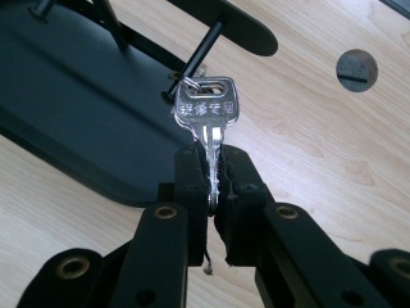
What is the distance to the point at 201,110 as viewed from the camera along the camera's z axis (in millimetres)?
99

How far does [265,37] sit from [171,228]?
0.311 feet

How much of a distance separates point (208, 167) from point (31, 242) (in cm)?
26.7

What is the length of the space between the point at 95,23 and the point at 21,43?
8.1 centimetres

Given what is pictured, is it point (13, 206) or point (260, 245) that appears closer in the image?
point (260, 245)

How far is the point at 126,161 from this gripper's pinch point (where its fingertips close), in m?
0.197

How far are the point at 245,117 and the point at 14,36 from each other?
0.261m

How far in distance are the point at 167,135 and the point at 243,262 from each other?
22.5 centimetres

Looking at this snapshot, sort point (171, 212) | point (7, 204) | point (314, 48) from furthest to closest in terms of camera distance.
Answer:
1. point (314, 48)
2. point (7, 204)
3. point (171, 212)

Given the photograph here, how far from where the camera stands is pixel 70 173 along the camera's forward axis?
0.283m

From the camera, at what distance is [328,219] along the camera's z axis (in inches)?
12.39

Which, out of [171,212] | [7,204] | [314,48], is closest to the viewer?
[171,212]

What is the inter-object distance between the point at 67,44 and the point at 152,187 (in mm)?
178

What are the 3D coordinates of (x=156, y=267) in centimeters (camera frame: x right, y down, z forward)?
(-0.9, 2.2, 5.4)

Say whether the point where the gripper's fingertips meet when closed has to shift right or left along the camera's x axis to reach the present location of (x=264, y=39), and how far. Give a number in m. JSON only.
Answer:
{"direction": "right", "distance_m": 0.025}

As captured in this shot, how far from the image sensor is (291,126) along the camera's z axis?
12.35 inches

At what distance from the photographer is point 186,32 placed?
0.303 meters

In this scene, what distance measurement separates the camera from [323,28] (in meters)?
0.323

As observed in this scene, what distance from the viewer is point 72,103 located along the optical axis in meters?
0.285

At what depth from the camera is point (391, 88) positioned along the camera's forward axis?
0.331 m

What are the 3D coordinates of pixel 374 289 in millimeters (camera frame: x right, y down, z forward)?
(30, 24, 51)

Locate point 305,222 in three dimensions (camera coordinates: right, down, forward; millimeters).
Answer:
(25, 17, 71)

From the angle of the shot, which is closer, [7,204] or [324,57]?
[7,204]

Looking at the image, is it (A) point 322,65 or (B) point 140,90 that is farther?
(A) point 322,65

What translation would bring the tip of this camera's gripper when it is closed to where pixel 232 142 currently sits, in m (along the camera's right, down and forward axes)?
(0.028, -0.018, 0.193)

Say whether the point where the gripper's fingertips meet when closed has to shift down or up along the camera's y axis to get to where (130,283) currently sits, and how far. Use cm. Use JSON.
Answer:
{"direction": "down", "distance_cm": 1.7}

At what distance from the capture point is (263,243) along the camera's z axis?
0.079m
